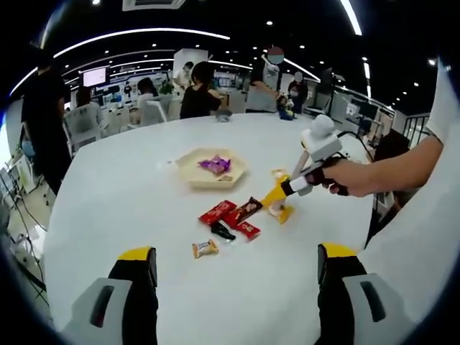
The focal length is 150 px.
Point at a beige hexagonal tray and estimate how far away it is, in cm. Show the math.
Location: (187, 163)
Edges: (178, 168), (246, 168)
Span in pixels = 246 - 178 = 68 px
True span ≈ 20.4 cm
Depth = focal length * true span / span in pixels = 150 * 20.4 / 68 = 45.0 cm
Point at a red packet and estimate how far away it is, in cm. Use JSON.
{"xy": [226, 206], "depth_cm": 32.5}
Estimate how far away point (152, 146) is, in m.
0.584
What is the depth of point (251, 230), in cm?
27.6
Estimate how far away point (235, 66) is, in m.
4.716
